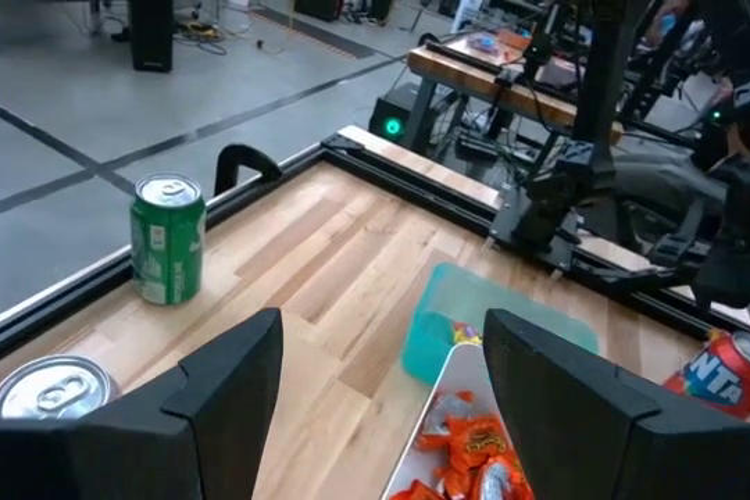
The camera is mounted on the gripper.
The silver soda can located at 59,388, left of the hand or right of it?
With the gripper as reference, the silver soda can located at 59,388 sits to the left.

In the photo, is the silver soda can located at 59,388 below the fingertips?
Yes.

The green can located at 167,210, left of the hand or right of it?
With the gripper as reference, the green can located at 167,210 sits to the left.

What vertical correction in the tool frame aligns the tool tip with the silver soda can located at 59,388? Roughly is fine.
For the arm to point straight at the silver soda can located at 59,388, its up/down shift in the gripper's own frame is 0.09 m down.

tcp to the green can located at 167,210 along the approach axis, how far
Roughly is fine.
Counting only the direction the gripper points, the green can located at 167,210 is ahead of the jaw tips by 0.27 m.

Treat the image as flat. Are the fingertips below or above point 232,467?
In the image, the fingertips are above point 232,467.

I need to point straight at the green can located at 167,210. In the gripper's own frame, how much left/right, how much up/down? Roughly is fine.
The alignment correction needed for the green can located at 167,210 in the end effector's frame is 0.16 m left and 0.04 m down.

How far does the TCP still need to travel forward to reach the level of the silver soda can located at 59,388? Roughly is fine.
Depth-wise, along the approach, the silver soda can located at 59,388 lies in front of the fingers by 0.10 m.

